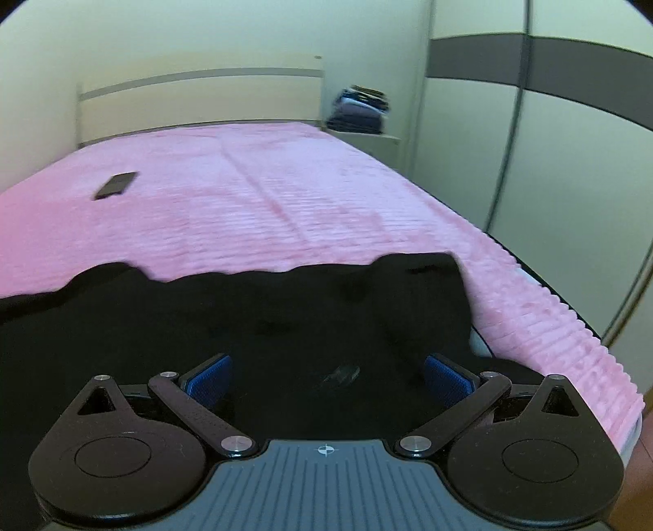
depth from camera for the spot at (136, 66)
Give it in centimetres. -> 110.6 cm
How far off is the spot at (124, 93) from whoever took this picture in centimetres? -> 115.8 cm
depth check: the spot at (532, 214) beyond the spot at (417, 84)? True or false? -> False
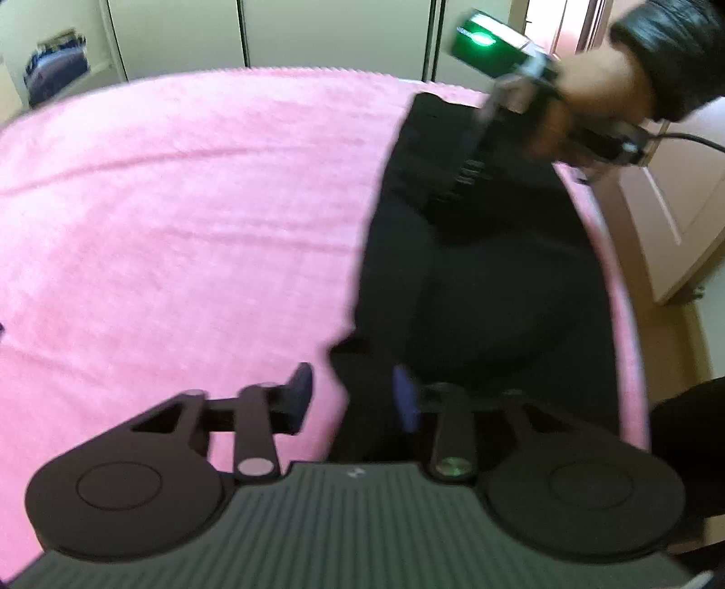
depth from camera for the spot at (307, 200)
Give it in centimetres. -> 32.2 cm
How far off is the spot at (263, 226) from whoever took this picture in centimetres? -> 30.3 cm
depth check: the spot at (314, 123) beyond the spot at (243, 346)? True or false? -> True
